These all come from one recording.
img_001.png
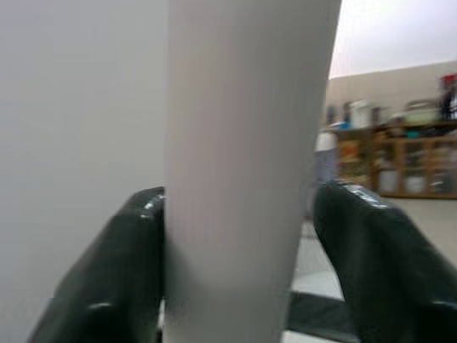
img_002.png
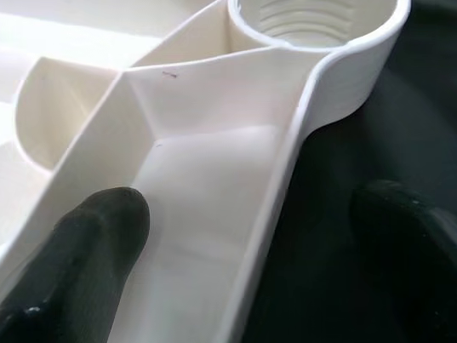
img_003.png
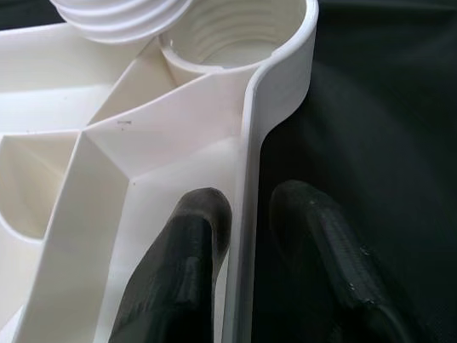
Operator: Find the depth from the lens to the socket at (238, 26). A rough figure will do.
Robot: 158 millimetres
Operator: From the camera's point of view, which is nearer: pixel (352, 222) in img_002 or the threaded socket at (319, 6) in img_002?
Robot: pixel (352, 222) in img_002
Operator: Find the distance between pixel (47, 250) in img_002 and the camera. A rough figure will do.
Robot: 62 millimetres
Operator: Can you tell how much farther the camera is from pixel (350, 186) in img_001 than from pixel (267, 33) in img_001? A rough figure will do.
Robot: 26 millimetres
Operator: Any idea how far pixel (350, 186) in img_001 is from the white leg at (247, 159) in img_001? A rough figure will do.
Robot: 34 millimetres
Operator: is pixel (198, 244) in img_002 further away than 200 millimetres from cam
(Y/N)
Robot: N
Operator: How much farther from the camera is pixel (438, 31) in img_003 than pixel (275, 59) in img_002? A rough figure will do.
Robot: 54 millimetres
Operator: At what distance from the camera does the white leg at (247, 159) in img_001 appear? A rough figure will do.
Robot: 67 millimetres
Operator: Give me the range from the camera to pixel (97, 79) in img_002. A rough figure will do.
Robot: 112 millimetres
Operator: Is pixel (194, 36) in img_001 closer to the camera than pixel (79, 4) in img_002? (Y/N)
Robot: Y
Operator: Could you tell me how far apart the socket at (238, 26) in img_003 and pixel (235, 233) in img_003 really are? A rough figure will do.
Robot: 110 millimetres
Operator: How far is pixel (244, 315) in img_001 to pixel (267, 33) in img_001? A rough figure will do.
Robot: 58 millimetres
